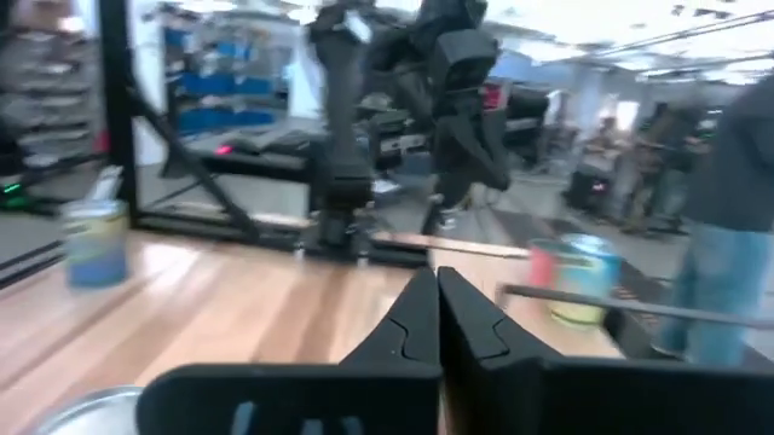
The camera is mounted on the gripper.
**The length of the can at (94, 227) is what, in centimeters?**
Estimated 10.9 cm.

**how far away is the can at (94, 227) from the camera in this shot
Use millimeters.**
Looks like 470 mm.

